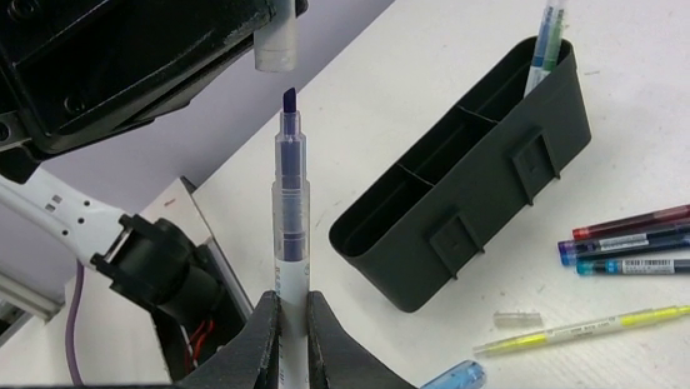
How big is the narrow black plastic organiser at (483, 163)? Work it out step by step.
Physical span ~ 22.5 cm
Edges: (367, 277), (576, 73)
Span in pixels = sqrt((576 - 367)**2 + (277 - 73)**2) = 292 px
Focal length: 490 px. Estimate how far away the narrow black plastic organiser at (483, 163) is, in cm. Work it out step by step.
Depth = focal length * physical span / span in pixels = 490 * 22.5 / 292 = 37.8 cm
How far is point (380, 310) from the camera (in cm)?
45.4
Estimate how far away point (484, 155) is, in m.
0.372
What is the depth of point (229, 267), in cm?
62.0
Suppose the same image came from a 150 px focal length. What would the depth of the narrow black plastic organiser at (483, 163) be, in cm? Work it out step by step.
Depth = focal length * physical span / span in pixels = 150 * 22.5 / 292 = 11.6 cm
